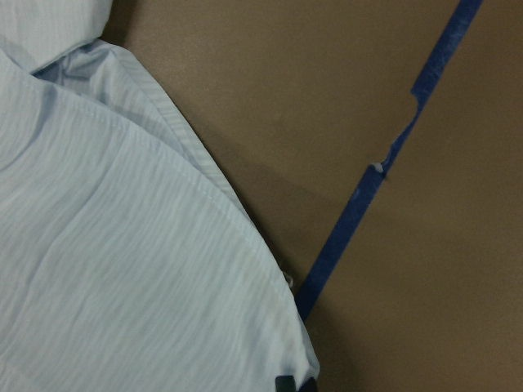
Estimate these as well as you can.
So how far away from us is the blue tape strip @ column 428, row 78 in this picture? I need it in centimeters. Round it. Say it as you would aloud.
Nineteen centimetres.

